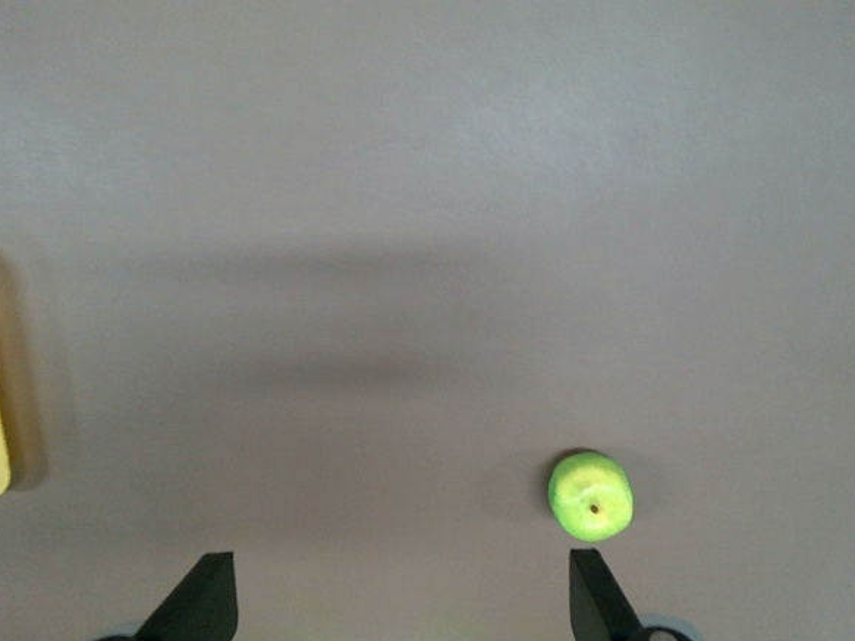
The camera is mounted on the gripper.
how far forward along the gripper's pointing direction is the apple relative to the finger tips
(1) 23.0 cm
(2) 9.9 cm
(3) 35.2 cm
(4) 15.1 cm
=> (3) 35.2 cm
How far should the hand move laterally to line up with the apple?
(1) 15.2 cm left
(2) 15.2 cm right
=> (2) 15.2 cm right
